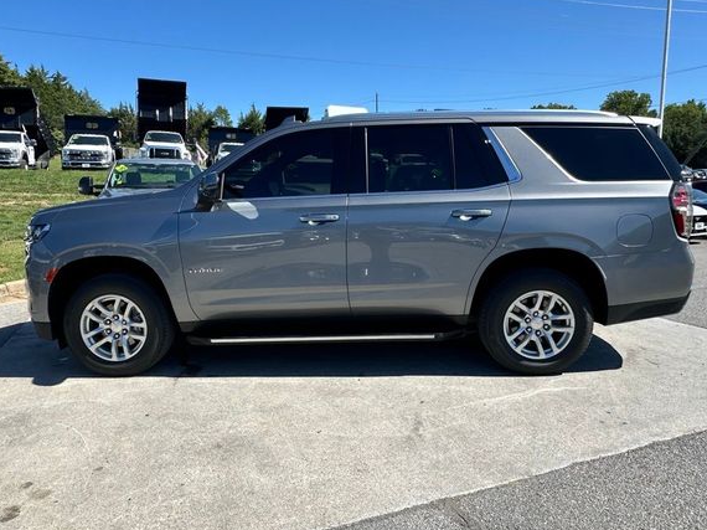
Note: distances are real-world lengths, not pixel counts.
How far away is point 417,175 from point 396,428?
1913 millimetres

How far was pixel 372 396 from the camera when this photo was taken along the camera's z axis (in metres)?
4.12

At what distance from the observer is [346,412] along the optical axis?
3864mm

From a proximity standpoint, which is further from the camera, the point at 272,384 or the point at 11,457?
the point at 272,384

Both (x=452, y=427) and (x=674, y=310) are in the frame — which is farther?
(x=674, y=310)

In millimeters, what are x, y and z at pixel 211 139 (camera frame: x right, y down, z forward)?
(-7313, -6449, 29348)

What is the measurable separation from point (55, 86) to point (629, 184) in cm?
7115

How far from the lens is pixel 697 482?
3.04 m

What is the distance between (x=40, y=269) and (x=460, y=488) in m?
3.42

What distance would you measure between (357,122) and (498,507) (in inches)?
117

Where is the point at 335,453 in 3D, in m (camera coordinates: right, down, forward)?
(-0.11, 1.10, 3.33)

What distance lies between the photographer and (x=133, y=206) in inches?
171

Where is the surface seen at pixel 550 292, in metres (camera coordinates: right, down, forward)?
(1.51, 0.21, 4.40)

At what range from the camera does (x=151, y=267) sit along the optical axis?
170 inches

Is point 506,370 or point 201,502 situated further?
point 506,370

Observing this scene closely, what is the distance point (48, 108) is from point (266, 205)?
206 feet

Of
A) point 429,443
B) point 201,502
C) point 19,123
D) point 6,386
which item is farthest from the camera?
point 19,123

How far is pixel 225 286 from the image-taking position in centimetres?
431

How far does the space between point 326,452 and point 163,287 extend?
77.2 inches

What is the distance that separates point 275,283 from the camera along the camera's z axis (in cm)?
430

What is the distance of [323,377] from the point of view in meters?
4.48

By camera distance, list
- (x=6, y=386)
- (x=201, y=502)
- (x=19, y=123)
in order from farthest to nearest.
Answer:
(x=19, y=123)
(x=6, y=386)
(x=201, y=502)

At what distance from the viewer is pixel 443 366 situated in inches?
186
